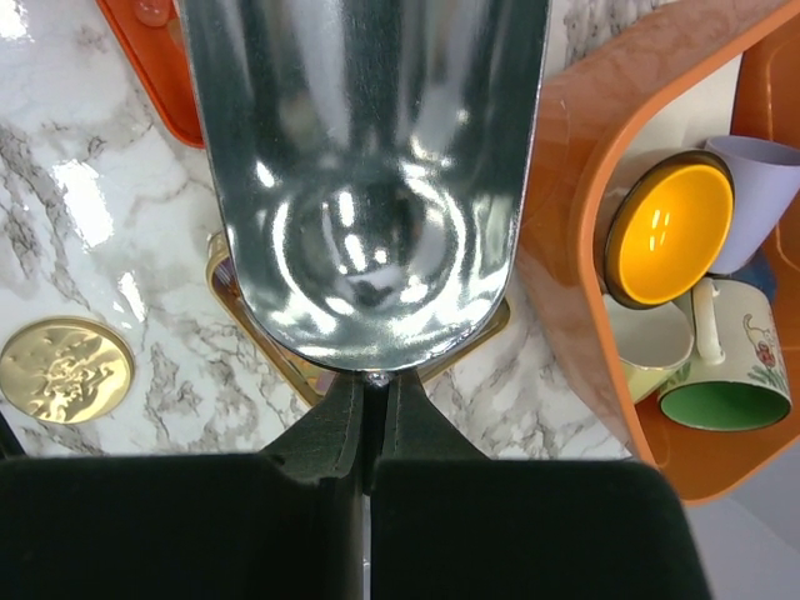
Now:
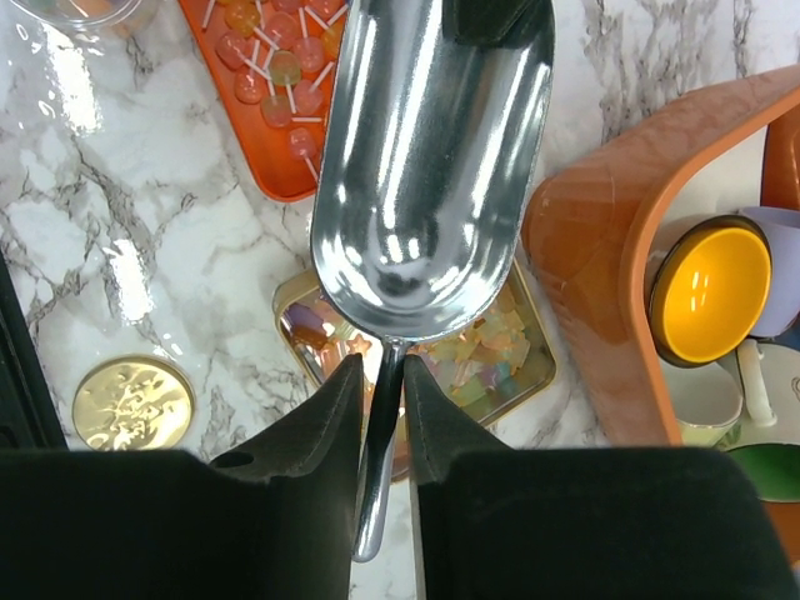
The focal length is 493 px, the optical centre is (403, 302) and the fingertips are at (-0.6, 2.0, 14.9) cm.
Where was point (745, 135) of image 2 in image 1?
[720, 63]
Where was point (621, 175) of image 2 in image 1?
[580, 111]
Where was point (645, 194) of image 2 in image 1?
[602, 135]
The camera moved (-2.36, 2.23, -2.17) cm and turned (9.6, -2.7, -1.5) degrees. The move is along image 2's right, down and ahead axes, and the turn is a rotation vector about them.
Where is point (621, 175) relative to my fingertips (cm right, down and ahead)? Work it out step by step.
In image 1: (580, 111)
Lens distortion: small
Without the rotation = (580, 111) rotated by (-9.6, 2.7, 1.5) degrees = (601, 203)
Parallax in y = 203 - 175 = 28 px
Pixels from centre = 203 - 302 = -99 px
Depth = (focal length * move down - pixels from centre * move ahead) / parallax = (493 * 2.23 - (-99) * (-2.17)) / 28 = (1099.39 - 214.83) / 28 = 884.56 / 28 = 31.6 cm
Right of the camera = (x - centre x) * depth / focal length = (621 - 403) * 31.6 / 493 = 14.0 cm
Down from the camera = (y - centre y) * depth / focal length = (175 - 302) * 31.6 / 493 = -8.1 cm
Offset = (right, down, depth) - fingertips = (14.0, -8.1, 31.6) - (-0.6, 2.0, 14.9) = (14.6, -10.1, 16.7) cm
Between the fingers? no
